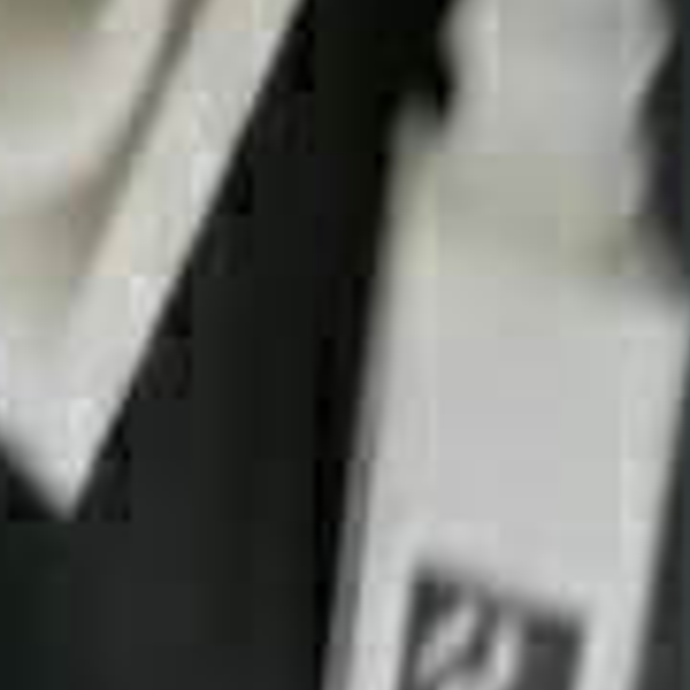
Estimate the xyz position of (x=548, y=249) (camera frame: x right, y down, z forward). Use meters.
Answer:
(0.021, -0.006, 0.126)

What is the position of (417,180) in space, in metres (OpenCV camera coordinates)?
(0.008, -0.010, 0.132)

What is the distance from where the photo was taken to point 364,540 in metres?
0.132

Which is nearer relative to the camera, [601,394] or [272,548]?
[601,394]

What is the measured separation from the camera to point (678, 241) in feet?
0.495

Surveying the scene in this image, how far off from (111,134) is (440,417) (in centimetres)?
3.7

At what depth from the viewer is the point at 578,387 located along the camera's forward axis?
12.6 centimetres

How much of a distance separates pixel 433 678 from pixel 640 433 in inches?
1.07

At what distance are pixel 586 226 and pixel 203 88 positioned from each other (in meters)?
0.041

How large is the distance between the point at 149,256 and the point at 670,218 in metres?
0.067

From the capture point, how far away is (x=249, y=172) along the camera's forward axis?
0.489 ft

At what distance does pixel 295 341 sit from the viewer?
6.02 inches

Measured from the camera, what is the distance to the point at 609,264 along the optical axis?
0.126 metres

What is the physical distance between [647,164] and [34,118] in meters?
0.074

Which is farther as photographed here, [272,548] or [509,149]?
[272,548]

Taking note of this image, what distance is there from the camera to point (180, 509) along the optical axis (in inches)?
6.18

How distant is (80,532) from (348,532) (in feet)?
0.111

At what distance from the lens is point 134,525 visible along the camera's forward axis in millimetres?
157

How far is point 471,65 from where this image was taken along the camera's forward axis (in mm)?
129

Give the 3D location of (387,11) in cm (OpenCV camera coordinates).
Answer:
(0.5, -2.3, 14.5)

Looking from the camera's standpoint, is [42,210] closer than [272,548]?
Yes
